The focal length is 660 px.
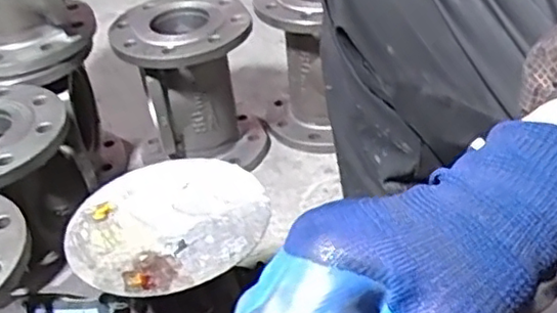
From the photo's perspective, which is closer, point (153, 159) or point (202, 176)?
point (202, 176)

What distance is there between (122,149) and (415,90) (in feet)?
2.289

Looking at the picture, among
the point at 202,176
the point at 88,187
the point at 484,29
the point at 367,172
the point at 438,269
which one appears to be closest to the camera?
the point at 438,269

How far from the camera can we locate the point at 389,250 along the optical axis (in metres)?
0.220

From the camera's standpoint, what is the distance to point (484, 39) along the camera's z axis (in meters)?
0.429

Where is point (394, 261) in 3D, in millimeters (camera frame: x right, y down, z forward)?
(38, 34, 216)

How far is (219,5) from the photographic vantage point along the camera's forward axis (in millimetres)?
943

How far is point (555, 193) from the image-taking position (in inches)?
9.36

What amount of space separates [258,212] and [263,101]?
63.8cm

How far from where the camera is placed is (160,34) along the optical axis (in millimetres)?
908

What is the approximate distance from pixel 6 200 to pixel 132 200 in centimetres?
13.3

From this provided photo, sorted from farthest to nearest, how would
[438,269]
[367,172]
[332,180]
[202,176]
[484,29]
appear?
[332,180], [202,176], [367,172], [484,29], [438,269]

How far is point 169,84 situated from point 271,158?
206mm

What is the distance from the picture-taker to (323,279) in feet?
0.713

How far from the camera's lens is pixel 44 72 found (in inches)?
32.58

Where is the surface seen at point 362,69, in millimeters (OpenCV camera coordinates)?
(62, -65, 486)

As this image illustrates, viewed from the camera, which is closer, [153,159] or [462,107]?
[462,107]

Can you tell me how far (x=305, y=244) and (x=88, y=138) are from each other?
823mm

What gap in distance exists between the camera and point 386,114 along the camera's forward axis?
49.0 centimetres

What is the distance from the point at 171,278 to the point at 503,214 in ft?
1.048

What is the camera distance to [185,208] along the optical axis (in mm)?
573

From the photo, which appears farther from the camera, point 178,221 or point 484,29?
point 178,221

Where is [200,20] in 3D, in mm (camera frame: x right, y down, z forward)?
(-111, -193, 937)
